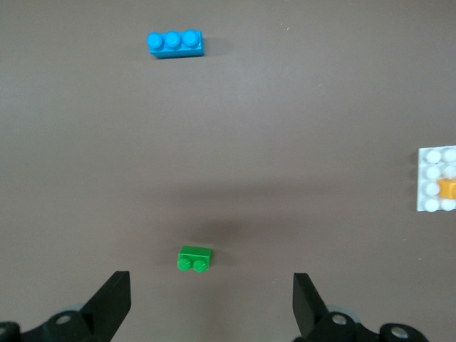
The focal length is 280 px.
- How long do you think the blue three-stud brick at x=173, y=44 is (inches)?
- About 3.8 in, I think.
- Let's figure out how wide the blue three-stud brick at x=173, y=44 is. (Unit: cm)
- About 4.6 cm.
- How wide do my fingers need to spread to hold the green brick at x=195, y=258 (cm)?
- Looks like 6.3 cm.
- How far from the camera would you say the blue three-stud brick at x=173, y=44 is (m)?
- That's 0.483 m.
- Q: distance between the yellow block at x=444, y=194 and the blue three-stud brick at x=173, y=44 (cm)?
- The distance is about 57.4 cm.
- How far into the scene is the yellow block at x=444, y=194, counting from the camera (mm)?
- Somewhere near 521 mm.
